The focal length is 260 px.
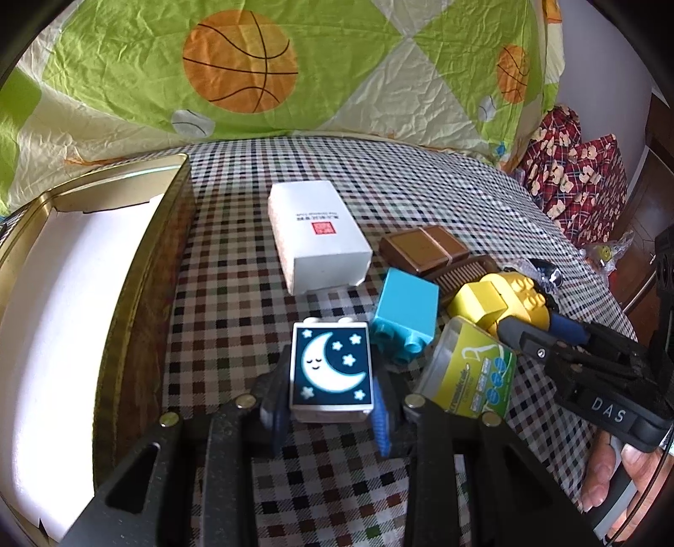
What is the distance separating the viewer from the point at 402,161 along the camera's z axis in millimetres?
351

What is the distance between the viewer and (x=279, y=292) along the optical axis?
0.158 meters

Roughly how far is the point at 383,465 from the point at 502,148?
67.3 centimetres

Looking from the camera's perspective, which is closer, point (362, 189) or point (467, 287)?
point (467, 287)

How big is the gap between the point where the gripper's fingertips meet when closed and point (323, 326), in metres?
0.030

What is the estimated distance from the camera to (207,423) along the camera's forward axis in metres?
0.070

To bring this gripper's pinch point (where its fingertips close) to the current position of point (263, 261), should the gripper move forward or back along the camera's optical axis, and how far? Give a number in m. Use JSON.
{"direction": "forward", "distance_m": 0.043}

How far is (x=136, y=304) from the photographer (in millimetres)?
87

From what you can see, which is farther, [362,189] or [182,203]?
[362,189]

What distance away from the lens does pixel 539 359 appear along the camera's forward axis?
0.355ft

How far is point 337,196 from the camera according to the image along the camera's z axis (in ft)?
0.501

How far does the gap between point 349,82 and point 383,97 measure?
6.7 cm

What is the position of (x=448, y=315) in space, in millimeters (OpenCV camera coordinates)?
(82, 19, 164)

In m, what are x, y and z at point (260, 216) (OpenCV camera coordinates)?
(-0.058, -0.060, 0.208)

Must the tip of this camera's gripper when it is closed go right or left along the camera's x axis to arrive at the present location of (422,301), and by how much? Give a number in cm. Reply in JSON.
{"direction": "right", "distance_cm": 4.9}

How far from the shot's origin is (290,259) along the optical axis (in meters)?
0.118

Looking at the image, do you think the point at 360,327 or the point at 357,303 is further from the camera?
the point at 357,303

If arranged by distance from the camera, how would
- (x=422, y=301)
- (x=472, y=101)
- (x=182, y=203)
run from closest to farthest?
(x=422, y=301), (x=182, y=203), (x=472, y=101)

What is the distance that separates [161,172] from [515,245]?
395 mm

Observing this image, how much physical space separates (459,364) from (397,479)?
2.54 inches

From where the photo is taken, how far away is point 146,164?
167 millimetres

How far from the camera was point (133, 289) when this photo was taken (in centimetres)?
8.7

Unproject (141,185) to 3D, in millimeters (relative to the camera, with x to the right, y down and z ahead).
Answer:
(-175, -95, 178)

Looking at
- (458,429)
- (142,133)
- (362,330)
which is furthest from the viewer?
(142,133)

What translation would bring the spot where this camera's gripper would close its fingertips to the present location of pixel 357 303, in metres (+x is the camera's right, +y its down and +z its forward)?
(0.018, -0.025, 0.032)

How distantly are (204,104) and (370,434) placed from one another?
387 millimetres

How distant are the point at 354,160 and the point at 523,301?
0.910 ft
